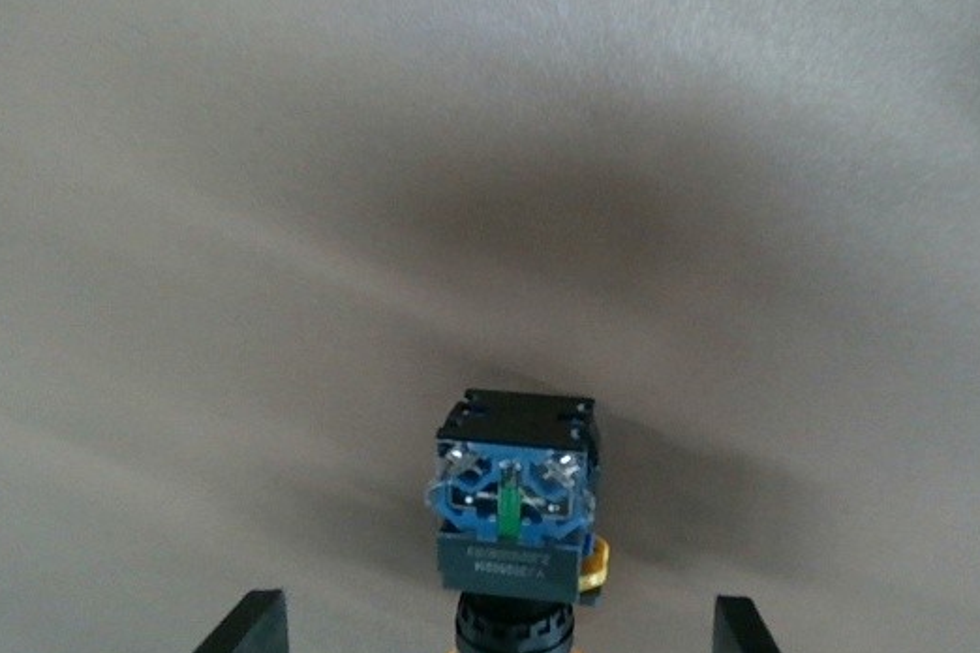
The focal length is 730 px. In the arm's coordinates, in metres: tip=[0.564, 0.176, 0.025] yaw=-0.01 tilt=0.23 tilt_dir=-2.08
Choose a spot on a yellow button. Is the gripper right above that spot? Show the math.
Yellow button: at (513, 552)
Going straight down, the gripper lands at: (510, 598)
Gap right in the image ≈ 0.002 m
Gap up in the image ≈ 0.015 m
Image right, in the arm's axes = (cos(yaw), sin(yaw)) = (cos(-0.01), sin(-0.01)) = (1.000, -0.010)
Image up, in the arm's axes = (-sin(yaw), cos(yaw)) = (0.010, 1.000)
Move = gap right * image right + gap up * image up = 0.002 * (1.000, -0.010) + 0.015 * (0.010, 1.000) = (0.002, 0.015) m
Goal = tip + move = (0.564, 0.176) + (0.002, 0.015) = (0.566, 0.191) m
Distance to move = sqrt(0.002^2 + 0.015^2) = 0.015 m
Lined up (within 0.02 m)? 0.015 < 0.02, so yes
